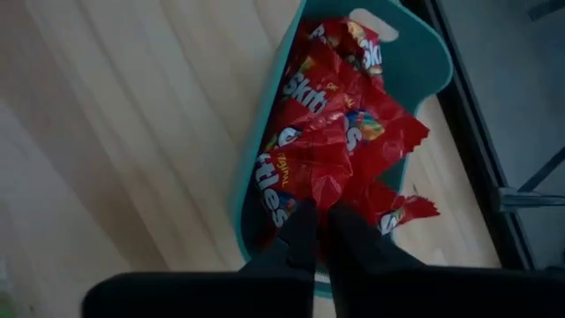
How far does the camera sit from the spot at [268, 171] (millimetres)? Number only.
118

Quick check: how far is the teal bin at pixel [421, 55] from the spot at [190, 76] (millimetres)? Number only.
140

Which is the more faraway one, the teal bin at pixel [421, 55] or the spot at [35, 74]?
teal bin at pixel [421, 55]

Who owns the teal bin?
Can't tell from the photo.

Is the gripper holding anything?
Not clear; its fingers are by the red packets.

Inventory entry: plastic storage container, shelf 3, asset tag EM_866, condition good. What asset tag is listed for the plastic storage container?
The asset tag listed is EM_866.

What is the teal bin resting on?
A light wooden surface.

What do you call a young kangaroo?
A joey.

